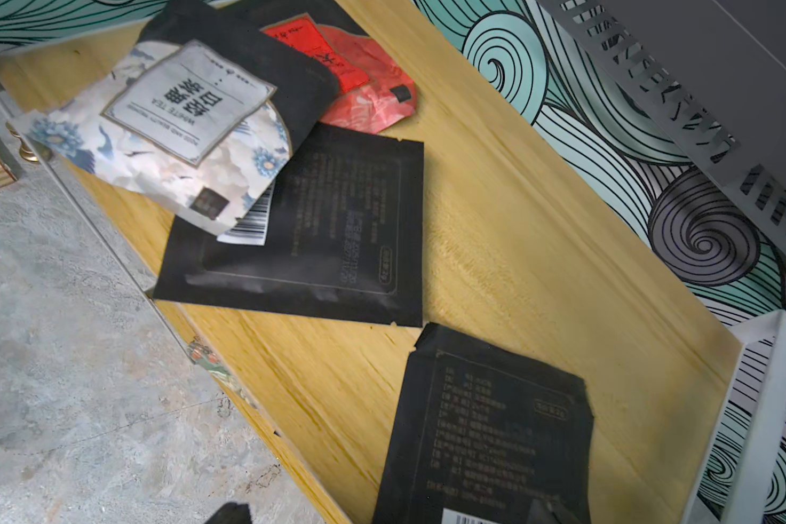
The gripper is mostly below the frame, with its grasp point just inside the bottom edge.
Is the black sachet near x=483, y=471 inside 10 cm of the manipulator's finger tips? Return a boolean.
True
